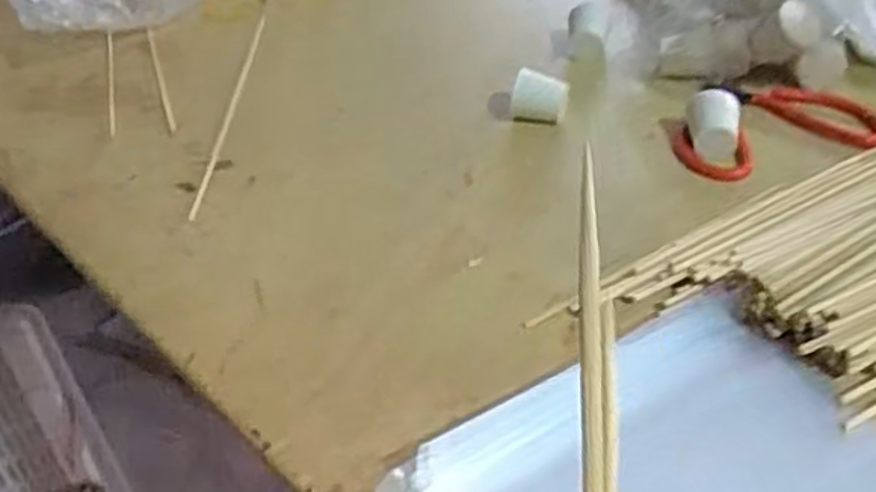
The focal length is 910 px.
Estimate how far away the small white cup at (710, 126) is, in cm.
50.3
